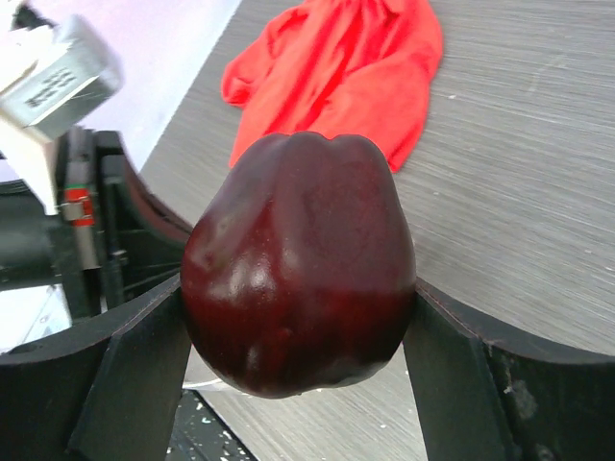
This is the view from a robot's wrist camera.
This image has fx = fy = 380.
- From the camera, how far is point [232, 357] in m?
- 0.104 metres.
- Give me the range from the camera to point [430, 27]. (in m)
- 0.466 metres.
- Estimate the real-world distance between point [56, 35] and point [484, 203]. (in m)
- 0.390 metres.
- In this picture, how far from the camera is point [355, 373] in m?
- 0.110 metres.
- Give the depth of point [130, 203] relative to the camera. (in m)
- 0.188 metres.
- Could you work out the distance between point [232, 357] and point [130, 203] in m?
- 0.118 metres.
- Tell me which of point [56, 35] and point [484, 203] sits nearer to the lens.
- Point [56, 35].
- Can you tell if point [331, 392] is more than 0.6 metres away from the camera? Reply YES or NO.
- NO.
